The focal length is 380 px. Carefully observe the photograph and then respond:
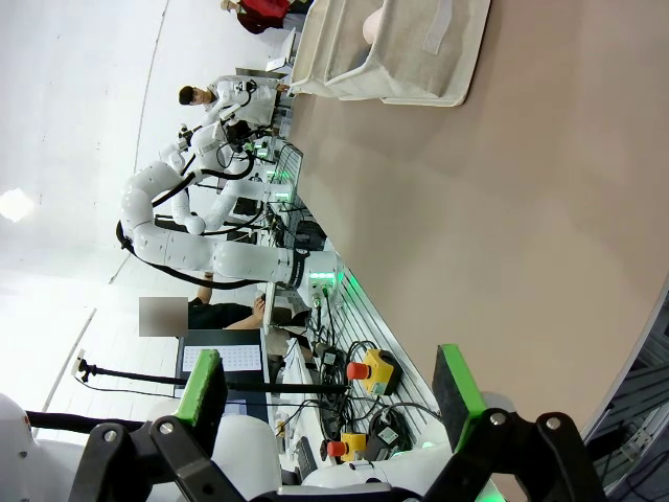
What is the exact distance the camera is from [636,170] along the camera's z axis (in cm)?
20.4

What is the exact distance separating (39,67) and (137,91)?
1448 mm

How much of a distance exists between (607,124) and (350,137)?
637 mm

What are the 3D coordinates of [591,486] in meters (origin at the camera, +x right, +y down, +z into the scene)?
(0.059, 0.053, 0.062)

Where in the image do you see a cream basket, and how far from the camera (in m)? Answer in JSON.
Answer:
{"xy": [392, 51], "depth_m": 0.372}

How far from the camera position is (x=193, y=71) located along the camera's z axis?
4003 millimetres

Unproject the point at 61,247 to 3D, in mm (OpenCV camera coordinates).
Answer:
(-3472, -135, 3924)

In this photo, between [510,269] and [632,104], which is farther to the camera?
[510,269]

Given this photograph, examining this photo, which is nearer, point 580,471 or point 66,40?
point 580,471

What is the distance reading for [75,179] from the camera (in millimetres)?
3797

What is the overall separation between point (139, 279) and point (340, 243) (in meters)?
4.491

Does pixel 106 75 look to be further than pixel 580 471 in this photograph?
Yes

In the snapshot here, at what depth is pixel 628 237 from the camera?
211 mm

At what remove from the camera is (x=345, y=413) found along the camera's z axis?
39.08 inches

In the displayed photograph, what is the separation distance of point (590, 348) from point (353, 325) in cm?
82.8

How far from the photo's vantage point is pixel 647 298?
19.1 cm

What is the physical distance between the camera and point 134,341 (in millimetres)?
3496

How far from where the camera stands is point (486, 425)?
9.0 cm
